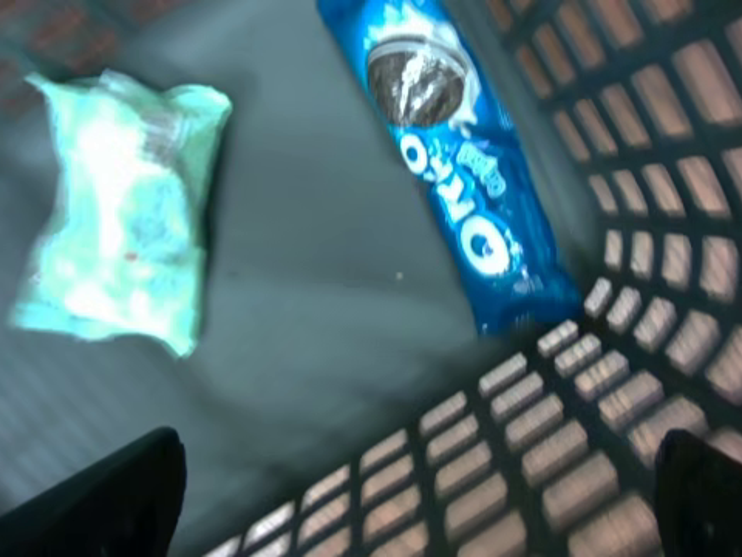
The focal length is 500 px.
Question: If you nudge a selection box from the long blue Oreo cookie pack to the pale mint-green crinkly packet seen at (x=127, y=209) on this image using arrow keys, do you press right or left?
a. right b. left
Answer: b

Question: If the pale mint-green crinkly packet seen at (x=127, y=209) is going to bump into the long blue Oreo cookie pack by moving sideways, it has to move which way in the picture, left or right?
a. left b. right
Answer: b

